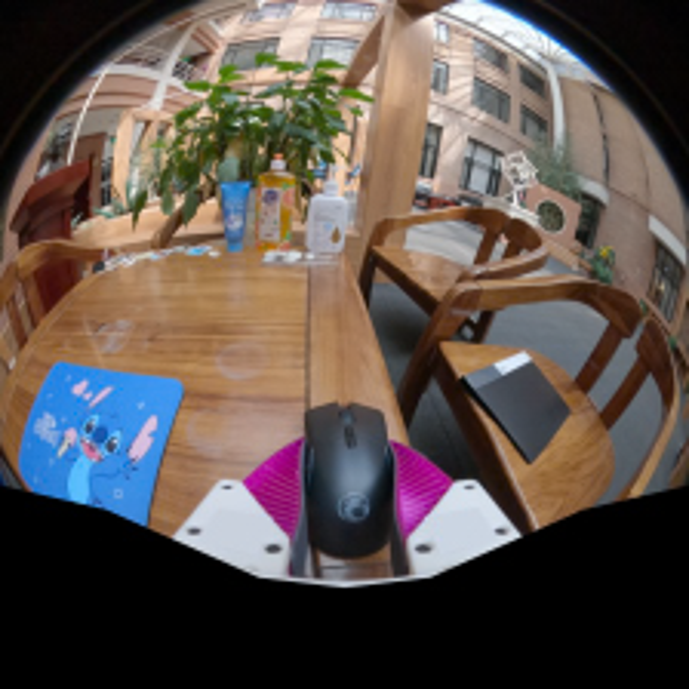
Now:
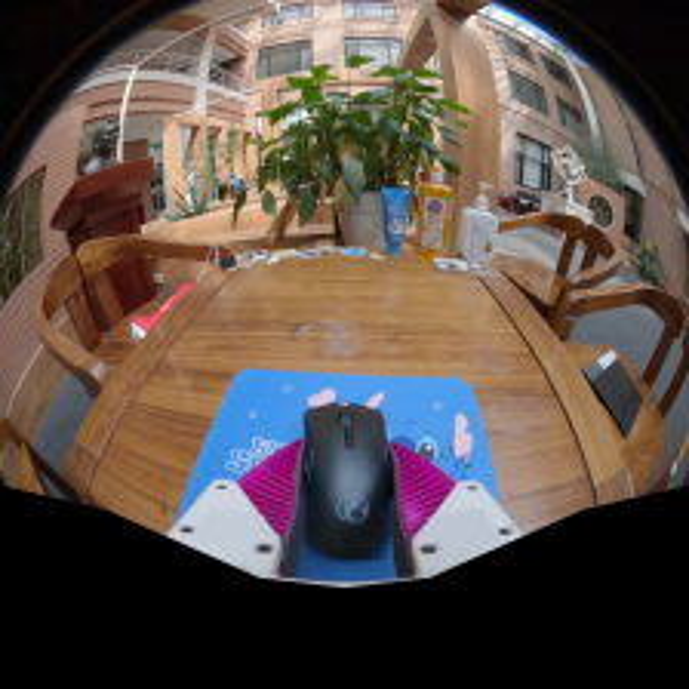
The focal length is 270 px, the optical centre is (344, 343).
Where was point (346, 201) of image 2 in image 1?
hidden
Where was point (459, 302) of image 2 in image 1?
[254, 297]
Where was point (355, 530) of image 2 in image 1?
on the gripper
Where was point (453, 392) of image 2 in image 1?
[163, 393]
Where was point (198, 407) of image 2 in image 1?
[34, 389]
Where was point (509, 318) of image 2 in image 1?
[307, 312]
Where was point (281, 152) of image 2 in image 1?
[182, 152]
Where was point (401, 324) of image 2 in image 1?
[170, 322]
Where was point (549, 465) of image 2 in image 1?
hidden
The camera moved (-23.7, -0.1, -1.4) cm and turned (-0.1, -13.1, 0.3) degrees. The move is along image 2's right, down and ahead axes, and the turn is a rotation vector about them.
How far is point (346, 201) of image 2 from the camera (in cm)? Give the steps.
Same point in image 1: hidden, so can't triangulate
Estimated depth ≈ 89.1 cm
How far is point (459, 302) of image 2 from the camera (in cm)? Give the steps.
Same point in image 1: (254, 297)
Lens distortion: too large to triangulate
Estimated depth ≈ 41.9 cm
